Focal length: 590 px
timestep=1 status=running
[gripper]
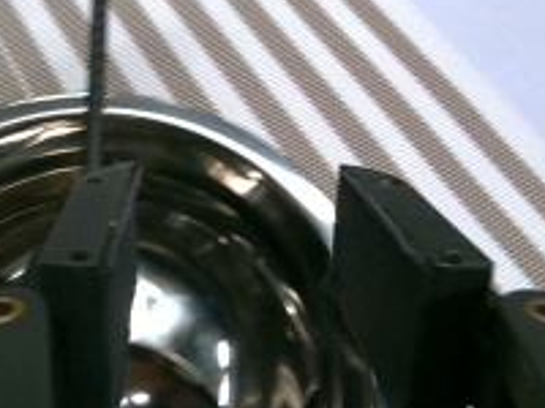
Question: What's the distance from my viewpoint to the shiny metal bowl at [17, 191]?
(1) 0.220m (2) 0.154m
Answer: 2

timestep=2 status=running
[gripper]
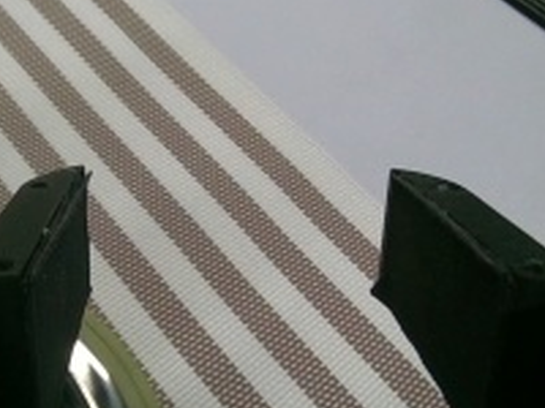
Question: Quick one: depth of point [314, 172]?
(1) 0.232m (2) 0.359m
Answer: 1

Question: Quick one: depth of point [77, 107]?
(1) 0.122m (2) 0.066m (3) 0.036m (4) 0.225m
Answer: 4

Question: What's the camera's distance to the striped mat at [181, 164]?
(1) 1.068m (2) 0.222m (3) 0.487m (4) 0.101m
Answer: 2

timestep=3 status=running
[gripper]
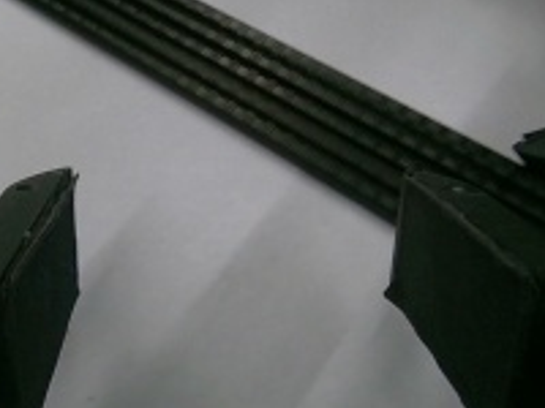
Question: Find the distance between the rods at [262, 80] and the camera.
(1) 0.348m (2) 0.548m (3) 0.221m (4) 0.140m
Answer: 4

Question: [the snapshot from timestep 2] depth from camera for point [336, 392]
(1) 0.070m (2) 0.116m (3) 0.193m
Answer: 3

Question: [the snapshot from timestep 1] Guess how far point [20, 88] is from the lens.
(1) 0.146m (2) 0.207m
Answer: 2

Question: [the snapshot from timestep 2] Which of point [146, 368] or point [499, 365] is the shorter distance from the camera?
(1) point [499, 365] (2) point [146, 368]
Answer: 1

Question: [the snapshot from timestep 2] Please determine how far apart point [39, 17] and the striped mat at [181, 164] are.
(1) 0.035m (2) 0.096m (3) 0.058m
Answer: 2

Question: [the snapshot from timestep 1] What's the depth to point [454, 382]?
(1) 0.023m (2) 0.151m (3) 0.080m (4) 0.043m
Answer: 3

